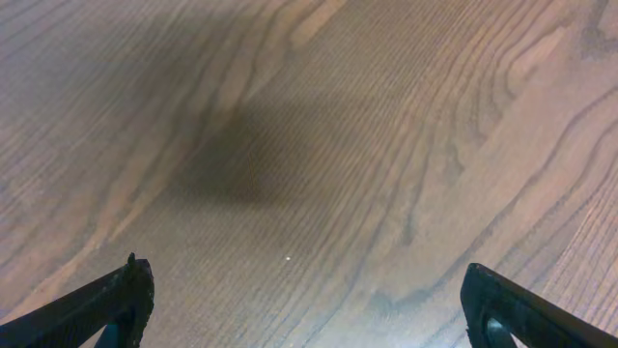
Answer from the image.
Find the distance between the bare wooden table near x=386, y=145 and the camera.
26.8cm
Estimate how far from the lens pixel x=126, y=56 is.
28.6cm
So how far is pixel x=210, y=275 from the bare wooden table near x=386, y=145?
17.7cm
